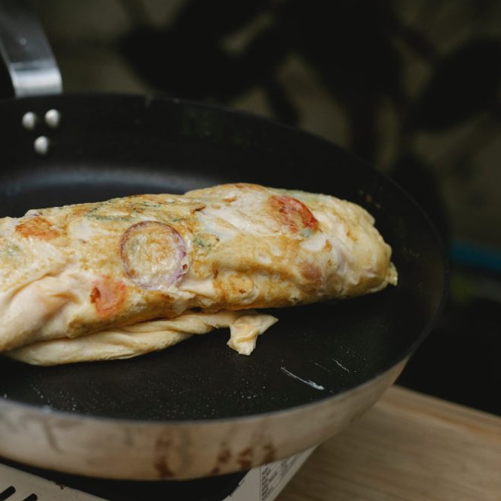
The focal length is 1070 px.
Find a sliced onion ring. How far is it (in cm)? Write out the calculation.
Position in the image: (153, 254)
Edges: (130, 226), (176, 282)
Size in pixels = √((176 − 130)² + (282 − 226)²) = 72 px
Actual size ≈ 3.2 cm
Depth = focal length × actual size ÷ size in pixels = 1070 × 3.2 ÷ 72 = 47.6 cm
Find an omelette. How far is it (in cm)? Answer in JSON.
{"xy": [119, 276], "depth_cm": 46.8}
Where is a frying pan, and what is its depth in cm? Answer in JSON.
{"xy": [170, 383], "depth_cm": 46.2}
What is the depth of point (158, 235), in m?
0.481
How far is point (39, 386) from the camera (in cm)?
45.4
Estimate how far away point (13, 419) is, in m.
0.377
